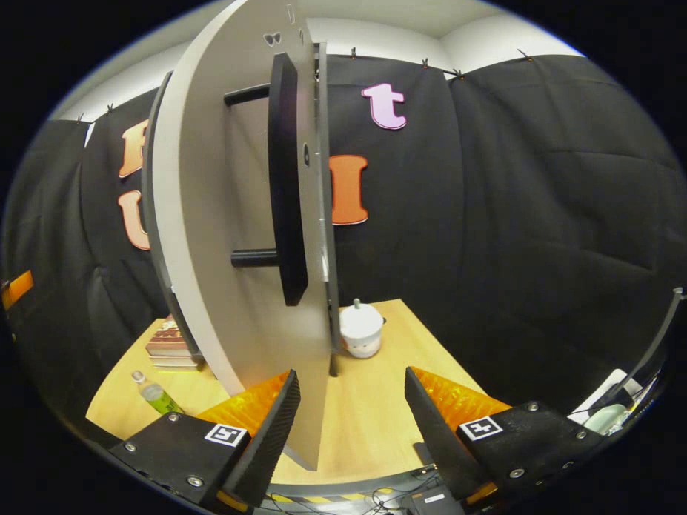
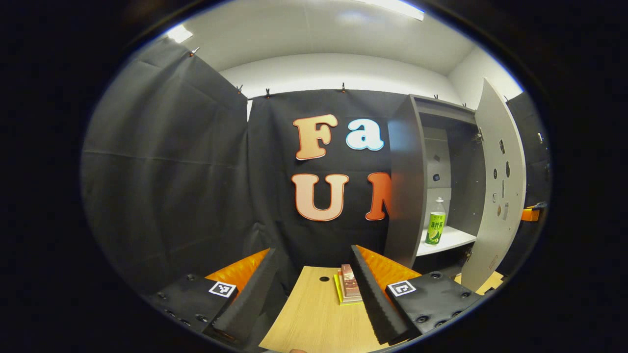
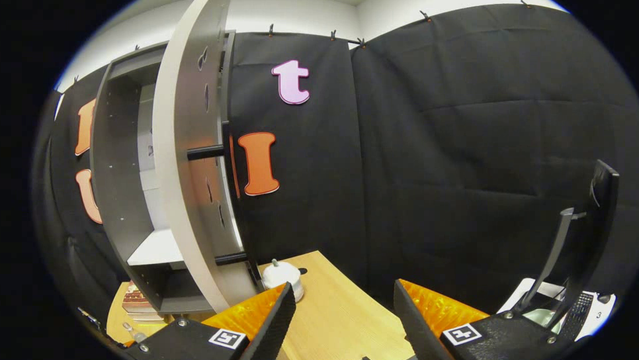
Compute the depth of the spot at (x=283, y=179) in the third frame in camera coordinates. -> 40.7 inches
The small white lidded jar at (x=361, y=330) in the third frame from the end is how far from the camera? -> 25.6 inches
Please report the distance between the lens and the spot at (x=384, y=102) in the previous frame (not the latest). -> 36.8 inches
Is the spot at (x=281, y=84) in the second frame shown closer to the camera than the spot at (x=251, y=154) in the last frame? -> no
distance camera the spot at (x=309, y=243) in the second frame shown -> 37.0 inches
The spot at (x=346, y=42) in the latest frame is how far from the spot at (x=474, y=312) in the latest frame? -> 61.4 inches
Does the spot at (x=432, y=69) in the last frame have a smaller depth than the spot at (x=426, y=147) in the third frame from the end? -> yes
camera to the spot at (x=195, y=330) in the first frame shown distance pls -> 3.9 inches
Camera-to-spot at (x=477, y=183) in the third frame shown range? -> 23.8 inches
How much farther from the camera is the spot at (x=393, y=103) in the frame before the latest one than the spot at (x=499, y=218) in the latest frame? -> 16.0 inches
